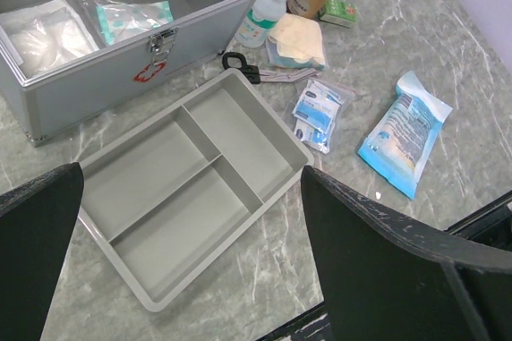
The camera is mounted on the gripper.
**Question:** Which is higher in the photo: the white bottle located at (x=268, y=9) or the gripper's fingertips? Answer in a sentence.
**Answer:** The white bottle located at (x=268, y=9) is higher in the photo.

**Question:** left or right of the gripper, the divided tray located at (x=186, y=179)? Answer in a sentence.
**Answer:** The divided tray located at (x=186, y=179) is positioned to the gripper's left.

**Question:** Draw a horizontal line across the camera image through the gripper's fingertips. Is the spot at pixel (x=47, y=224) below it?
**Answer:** Yes.

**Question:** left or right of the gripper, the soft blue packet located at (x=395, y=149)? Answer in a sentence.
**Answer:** The soft blue packet located at (x=395, y=149) is positioned to the gripper's right.

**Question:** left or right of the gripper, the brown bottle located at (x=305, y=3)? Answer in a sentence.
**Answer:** The brown bottle located at (x=305, y=3) is positioned to the gripper's right.

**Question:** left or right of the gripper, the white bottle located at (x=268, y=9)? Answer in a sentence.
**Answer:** The white bottle located at (x=268, y=9) is positioned to the gripper's right.

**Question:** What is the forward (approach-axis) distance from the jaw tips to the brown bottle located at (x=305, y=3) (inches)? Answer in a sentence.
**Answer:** The gripper's remaining advance to be level with the brown bottle located at (x=305, y=3) is 15.3 in.

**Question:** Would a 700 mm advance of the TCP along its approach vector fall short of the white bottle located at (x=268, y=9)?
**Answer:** No.

